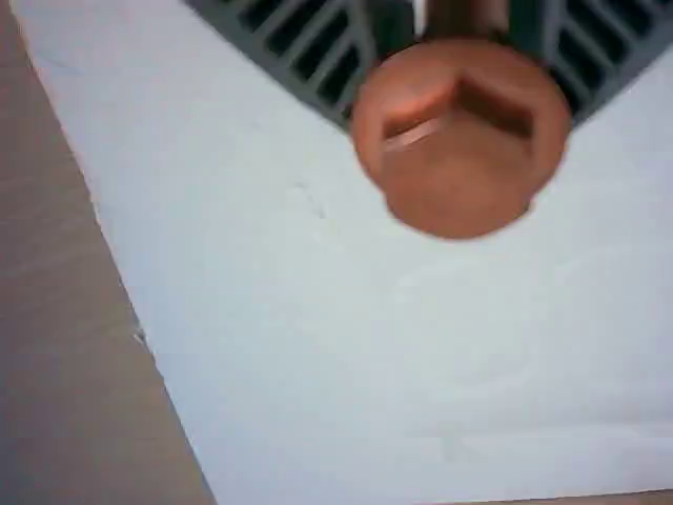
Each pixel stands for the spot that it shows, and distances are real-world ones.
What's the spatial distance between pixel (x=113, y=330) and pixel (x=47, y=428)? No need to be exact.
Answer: 0.06 m
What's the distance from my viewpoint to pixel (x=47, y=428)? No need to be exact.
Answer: 0.26 m
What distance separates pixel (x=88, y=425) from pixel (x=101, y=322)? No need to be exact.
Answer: 0.06 m
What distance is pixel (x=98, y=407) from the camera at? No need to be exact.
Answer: 0.27 m
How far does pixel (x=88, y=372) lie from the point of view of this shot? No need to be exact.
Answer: 0.28 m
